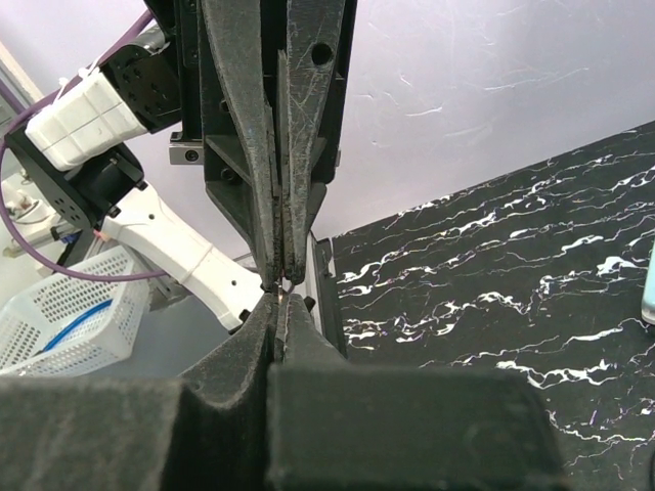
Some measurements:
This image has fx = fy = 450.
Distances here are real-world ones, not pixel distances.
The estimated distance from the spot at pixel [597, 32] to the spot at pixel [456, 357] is 550 millimetres.
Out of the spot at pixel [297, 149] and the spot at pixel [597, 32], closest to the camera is the spot at pixel [297, 149].
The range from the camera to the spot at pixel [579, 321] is 529 millimetres.
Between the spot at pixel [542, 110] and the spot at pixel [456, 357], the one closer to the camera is the spot at pixel [456, 357].
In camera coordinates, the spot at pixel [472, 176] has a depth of 818 millimetres.
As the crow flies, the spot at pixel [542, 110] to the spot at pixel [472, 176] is 153 millimetres.
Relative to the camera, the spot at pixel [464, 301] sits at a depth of 611 millimetres.
